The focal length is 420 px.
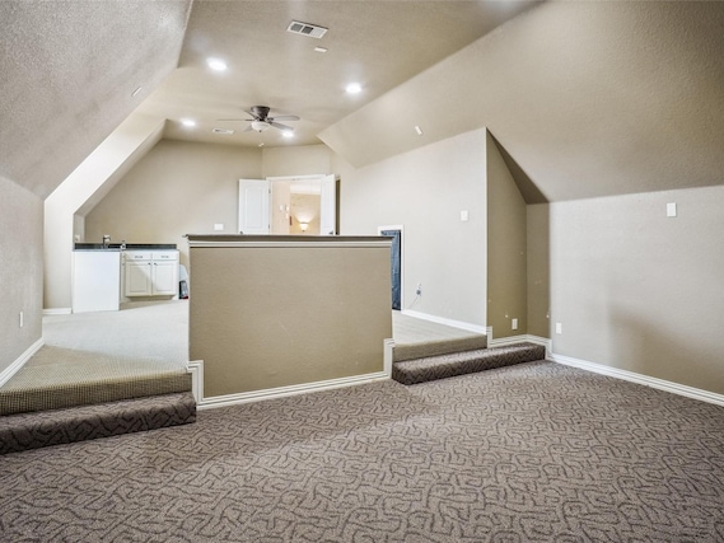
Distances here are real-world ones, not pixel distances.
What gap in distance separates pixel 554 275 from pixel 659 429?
6.90ft

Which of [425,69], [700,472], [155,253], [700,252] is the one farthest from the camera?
[155,253]

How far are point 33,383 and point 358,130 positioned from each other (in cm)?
498

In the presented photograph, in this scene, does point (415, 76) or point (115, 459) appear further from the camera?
point (415, 76)

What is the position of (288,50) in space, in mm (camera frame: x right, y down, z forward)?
(-711, -2143, 4119)

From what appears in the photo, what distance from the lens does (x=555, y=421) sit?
3.04 m

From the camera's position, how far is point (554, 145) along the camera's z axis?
418 cm

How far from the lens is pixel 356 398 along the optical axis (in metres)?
3.53

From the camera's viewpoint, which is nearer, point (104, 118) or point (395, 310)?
point (104, 118)

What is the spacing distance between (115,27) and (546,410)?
3.92 metres

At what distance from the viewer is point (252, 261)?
3.44 metres

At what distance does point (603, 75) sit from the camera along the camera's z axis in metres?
3.32

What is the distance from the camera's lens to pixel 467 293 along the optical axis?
4980mm

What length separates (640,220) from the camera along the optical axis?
12.7ft

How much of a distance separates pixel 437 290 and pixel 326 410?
2683 millimetres

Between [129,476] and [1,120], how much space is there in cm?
203

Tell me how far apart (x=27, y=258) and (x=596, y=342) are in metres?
5.33

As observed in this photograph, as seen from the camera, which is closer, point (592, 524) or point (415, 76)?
point (592, 524)

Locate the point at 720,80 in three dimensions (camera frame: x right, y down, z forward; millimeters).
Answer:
(2439, -1296, 2821)

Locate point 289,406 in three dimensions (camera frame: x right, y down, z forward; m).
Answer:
(-0.57, 1.06, 3.36)

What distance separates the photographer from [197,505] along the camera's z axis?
2.07 meters

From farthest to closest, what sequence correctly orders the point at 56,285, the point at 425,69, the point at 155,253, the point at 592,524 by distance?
1. the point at 155,253
2. the point at 56,285
3. the point at 425,69
4. the point at 592,524

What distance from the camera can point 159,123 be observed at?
21.3 ft
